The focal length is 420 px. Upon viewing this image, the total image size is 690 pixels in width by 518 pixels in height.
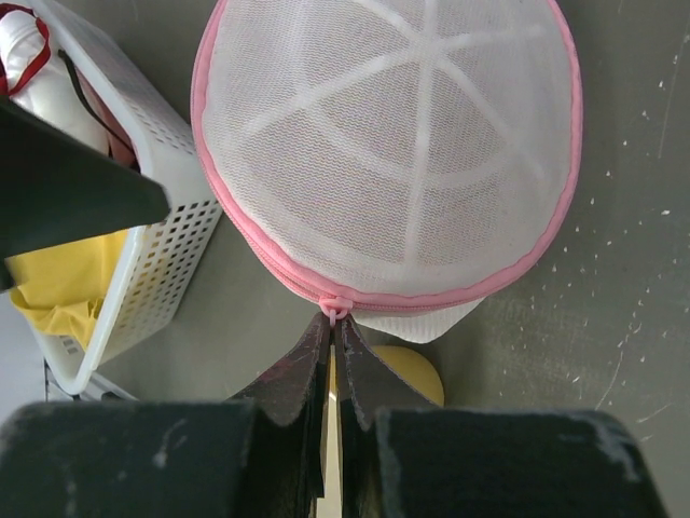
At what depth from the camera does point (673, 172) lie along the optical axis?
0.637ft

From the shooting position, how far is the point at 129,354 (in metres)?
0.515

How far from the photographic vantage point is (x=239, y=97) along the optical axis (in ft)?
0.438

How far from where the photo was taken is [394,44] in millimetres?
132

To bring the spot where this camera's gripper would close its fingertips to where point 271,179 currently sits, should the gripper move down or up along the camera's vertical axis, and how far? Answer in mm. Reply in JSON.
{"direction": "up", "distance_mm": 46}

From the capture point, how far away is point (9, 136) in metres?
0.153

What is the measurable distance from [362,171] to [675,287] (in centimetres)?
17.1

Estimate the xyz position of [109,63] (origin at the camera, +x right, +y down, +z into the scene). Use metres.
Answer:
(-0.206, -0.175, 0.366)

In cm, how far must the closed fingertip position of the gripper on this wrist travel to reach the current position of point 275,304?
21.6

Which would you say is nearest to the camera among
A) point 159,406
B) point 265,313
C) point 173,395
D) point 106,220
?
point 159,406

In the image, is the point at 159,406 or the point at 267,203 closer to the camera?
the point at 159,406

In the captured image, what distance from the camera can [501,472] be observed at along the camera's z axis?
31 mm

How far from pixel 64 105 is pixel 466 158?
12.55 inches

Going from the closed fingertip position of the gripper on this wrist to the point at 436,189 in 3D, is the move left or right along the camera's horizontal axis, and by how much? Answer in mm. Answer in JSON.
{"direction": "right", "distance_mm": 32}

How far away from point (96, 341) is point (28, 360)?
471mm

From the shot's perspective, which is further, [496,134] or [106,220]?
[106,220]

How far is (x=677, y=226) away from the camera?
0.195 metres

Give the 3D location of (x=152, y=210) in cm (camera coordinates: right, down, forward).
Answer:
(-7.5, -2.0, 16.4)

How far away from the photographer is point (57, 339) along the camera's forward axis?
0.396m

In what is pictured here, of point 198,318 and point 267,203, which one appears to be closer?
point 267,203

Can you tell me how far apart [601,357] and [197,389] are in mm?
371

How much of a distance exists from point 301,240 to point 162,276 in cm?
27.0

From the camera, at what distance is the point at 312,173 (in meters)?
0.129

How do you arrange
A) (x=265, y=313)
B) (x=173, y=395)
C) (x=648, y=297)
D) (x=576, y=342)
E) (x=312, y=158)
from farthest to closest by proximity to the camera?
(x=173, y=395)
(x=265, y=313)
(x=576, y=342)
(x=648, y=297)
(x=312, y=158)

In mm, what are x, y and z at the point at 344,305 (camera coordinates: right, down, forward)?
(0, 13, 130)

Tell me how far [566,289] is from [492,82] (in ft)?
0.438

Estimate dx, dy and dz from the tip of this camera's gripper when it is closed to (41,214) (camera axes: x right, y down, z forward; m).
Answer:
(-0.113, -0.039, 0.011)
